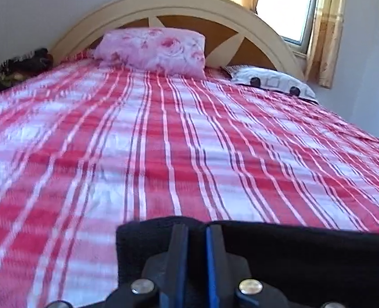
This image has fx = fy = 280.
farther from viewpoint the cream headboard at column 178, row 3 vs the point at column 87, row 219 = the cream headboard at column 178, row 3
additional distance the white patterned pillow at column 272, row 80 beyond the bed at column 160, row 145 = 42 inches
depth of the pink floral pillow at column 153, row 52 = 47 inches
